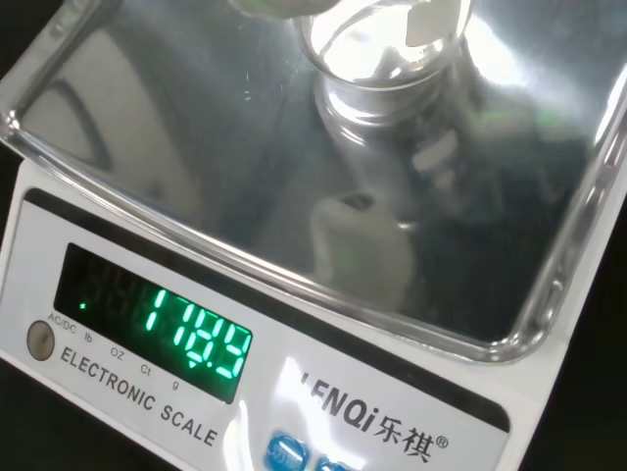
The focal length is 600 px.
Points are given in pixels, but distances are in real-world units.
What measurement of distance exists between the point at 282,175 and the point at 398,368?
0.064m

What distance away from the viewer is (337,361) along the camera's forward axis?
0.172 m

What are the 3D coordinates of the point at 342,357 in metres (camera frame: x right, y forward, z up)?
(0.007, 0.172, -0.035)

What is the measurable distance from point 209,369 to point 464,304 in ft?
0.278

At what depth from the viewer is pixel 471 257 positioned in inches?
6.15

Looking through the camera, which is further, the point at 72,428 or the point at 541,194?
the point at 72,428

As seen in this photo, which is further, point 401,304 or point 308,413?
point 308,413

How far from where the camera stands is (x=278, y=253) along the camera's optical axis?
6.43 inches

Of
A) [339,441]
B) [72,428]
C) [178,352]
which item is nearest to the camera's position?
[339,441]

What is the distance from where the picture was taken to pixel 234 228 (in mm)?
170

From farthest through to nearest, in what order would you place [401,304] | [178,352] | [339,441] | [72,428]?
[72,428]
[178,352]
[339,441]
[401,304]

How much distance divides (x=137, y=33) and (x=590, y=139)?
0.482ft

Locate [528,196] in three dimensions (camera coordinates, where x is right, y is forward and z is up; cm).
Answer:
(5.7, 16.1, 1.1)

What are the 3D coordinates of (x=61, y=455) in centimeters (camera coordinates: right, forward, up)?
(-9.4, 22.3, -8.1)

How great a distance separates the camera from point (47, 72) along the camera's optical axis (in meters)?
0.198

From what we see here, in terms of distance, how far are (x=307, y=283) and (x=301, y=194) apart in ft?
0.095

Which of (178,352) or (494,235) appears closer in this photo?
(494,235)

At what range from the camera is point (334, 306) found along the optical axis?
151 millimetres

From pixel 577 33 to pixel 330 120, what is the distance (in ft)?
0.251

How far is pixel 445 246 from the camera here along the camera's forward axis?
159 mm

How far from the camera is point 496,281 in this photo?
0.152 meters

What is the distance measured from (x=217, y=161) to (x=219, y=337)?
55 mm

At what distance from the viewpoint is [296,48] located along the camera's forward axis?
19.2cm
